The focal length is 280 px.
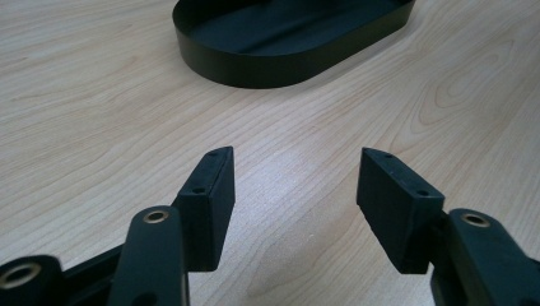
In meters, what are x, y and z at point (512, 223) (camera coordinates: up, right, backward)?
(-0.041, 0.139, -0.156)

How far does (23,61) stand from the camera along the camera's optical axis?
0.243 m

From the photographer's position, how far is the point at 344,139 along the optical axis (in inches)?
7.68

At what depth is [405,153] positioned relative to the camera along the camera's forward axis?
188 millimetres

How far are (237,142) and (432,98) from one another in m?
0.167

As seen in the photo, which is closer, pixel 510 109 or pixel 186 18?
pixel 510 109

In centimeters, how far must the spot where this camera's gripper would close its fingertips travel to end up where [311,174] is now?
6.4

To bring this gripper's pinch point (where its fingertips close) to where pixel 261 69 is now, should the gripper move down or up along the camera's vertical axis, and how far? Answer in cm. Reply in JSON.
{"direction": "up", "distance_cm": 7.2}

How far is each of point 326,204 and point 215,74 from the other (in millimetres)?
139

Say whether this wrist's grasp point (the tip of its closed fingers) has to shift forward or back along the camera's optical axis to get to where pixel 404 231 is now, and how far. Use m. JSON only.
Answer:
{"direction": "back", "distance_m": 0.040}

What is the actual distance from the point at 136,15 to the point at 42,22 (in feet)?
0.308

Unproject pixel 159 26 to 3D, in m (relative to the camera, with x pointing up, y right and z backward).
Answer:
(0.135, -0.117, -0.294)

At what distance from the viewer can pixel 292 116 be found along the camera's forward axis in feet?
0.684

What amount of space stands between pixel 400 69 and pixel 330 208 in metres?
0.170

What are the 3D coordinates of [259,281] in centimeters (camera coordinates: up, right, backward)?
(-6.2, -0.5, -13.3)

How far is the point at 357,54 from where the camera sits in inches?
10.62

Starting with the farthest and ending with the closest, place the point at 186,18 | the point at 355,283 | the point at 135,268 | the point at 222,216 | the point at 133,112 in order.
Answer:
the point at 186,18, the point at 133,112, the point at 355,283, the point at 222,216, the point at 135,268

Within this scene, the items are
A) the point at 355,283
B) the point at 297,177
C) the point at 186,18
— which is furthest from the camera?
the point at 186,18

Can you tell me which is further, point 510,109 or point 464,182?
point 510,109

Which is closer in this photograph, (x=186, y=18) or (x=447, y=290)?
(x=447, y=290)

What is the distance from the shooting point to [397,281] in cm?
13.4

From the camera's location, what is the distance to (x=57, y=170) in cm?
17.0

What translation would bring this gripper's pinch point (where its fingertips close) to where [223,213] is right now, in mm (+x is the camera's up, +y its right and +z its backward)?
(-12, -25, 27)

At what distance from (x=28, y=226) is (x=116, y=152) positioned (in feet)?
0.196

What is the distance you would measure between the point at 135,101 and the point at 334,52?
17.1 centimetres

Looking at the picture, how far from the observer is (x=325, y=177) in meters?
0.173

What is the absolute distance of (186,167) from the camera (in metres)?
0.175
